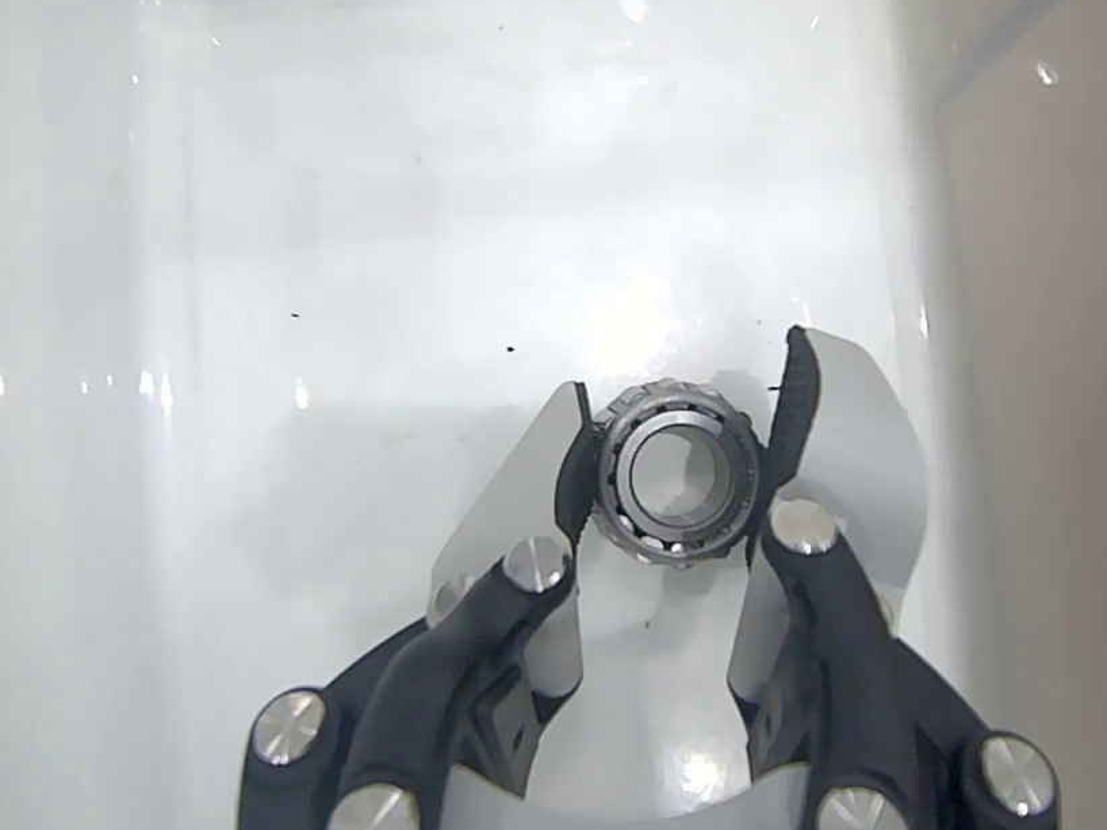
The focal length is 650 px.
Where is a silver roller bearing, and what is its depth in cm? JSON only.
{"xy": [678, 459], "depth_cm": 13.1}
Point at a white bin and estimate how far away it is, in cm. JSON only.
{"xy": [282, 91], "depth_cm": 13.7}
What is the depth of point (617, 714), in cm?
13.8
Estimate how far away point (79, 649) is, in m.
0.128
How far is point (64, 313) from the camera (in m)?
0.130
